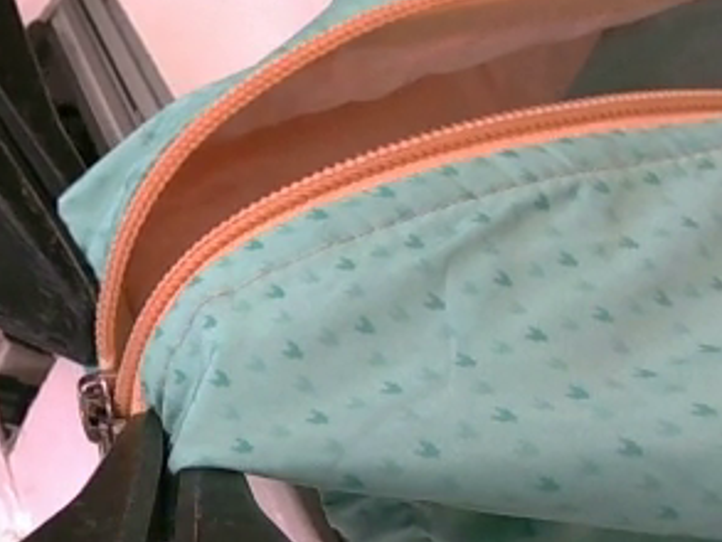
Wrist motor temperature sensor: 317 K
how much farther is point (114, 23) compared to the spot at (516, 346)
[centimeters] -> Around 37.3 cm, I think.
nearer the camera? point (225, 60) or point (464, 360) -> Closer: point (464, 360)
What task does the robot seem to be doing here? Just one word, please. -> Zipping
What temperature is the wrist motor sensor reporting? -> The wrist motor sensor reports 317 K.
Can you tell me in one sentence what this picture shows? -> A close-up of a teal patterned fabric pouch with an orange zipper, with dark gripper fingers by the zipper's metal slider.
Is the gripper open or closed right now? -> The gripper looks closed, or nearly so, around the end of the pouch by the zipper slider.
